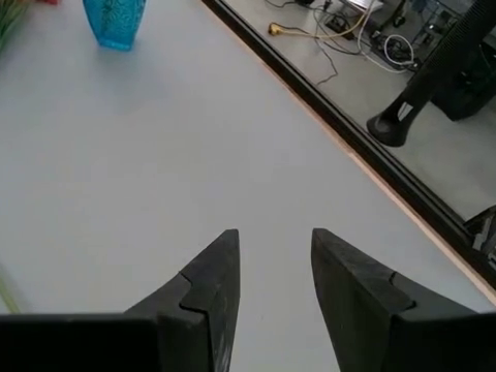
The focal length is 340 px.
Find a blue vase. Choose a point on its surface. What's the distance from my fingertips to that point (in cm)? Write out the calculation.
Where the fingertips would meet: at (277, 245), depth ~ 10.9 cm
Blue vase: at (114, 16), depth ~ 41.6 cm
Ahead = object depth - fingertip depth = 41.6 - 10.9 = 30.7 cm
Right of the fingertips ~ -17.4 cm
Down from the fingertips ~ -23.4 cm
Straight-line distance = sqrt(ahead**2 + right**2 + down**2) = sqrt(30.7**2 + (-17.4)**2 + (-23.4)**2) = 42.3 cm
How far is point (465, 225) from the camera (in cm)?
43.8
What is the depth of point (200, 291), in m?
0.065
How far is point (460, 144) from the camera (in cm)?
227.2
